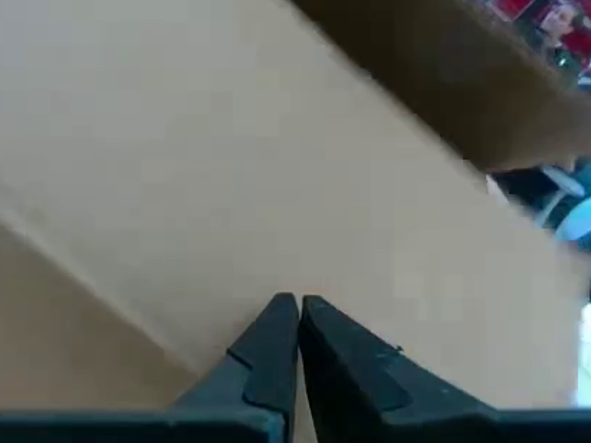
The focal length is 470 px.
How far apart, point to point, are the spot at pixel (230, 366) and the spot at pixel (318, 337)? (Unit: centimetres)
2.2 centimeters
I need to know which of the spot at pixel (230, 366) and the spot at pixel (291, 305) is farther from the camera.
A. the spot at pixel (291, 305)
B. the spot at pixel (230, 366)
A
How far back from the lens is the spot at pixel (325, 331)?
A. 4.3 centimeters
B. 8.3 centimeters
B
How far back from the lens is the spot at pixel (325, 391)?
A. 8.1 centimeters
B. 3.4 centimeters
C. 5.2 centimeters
A
Range to the spot at pixel (357, 381)?
A. 1.5 centimeters
B. 3.2 centimeters
C. 6.6 centimeters
C
Can you measure the spot at pixel (322, 330) to the spot at pixel (325, 331)? (Unit: centimetres)
0.1 centimeters
